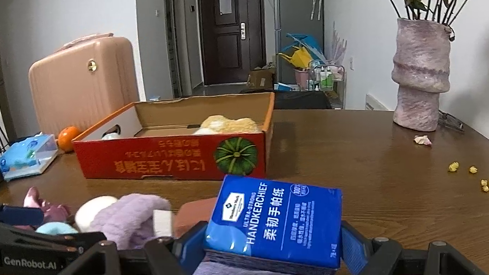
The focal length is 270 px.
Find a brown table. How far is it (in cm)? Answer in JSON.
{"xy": [380, 163], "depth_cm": 40.0}
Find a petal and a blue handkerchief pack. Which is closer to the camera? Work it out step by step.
Petal: at (423, 139), depth ~ 45.1 cm
Blue handkerchief pack: at (278, 220), depth ~ 13.0 cm
Comparison: 13.0 < 45.1
Closer to the camera: blue handkerchief pack
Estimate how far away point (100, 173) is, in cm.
37.2
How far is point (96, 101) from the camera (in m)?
0.51
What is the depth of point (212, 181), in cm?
36.5
